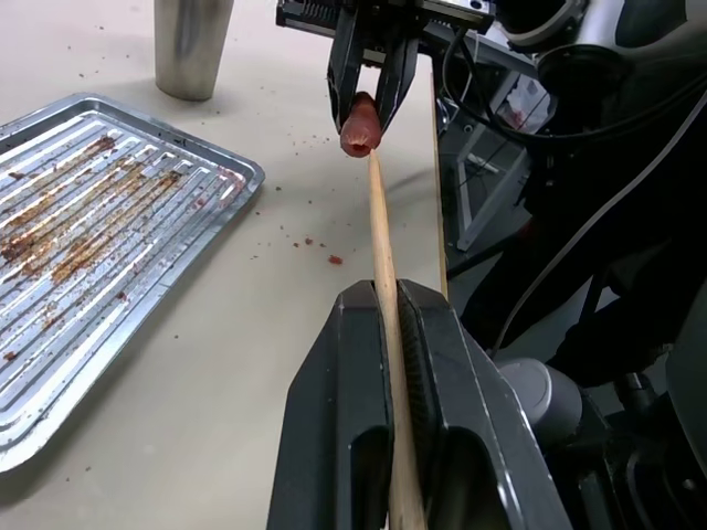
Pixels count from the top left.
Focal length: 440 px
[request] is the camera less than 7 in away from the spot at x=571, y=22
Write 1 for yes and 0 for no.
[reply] 0
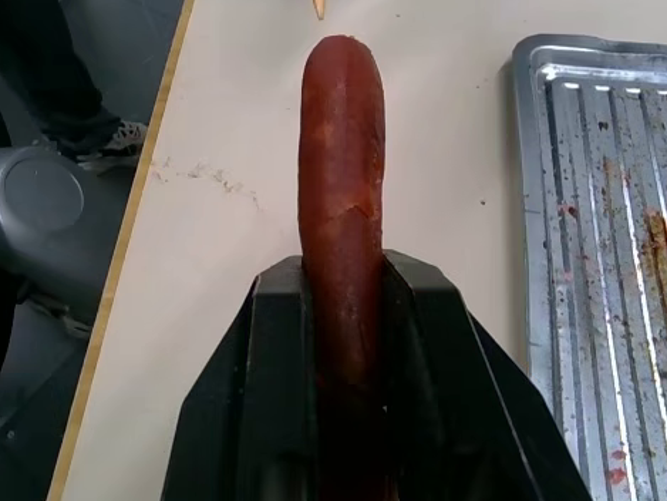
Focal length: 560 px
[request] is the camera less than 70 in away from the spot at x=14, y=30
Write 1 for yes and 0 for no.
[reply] 1
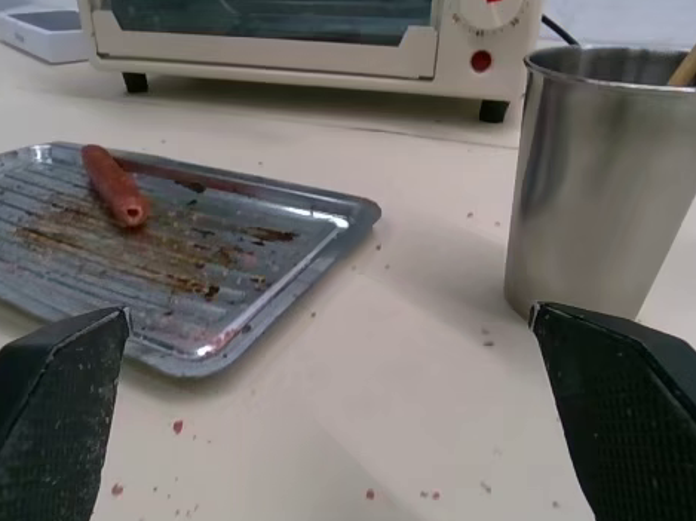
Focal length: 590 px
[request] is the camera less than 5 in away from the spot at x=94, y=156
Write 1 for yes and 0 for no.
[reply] 0
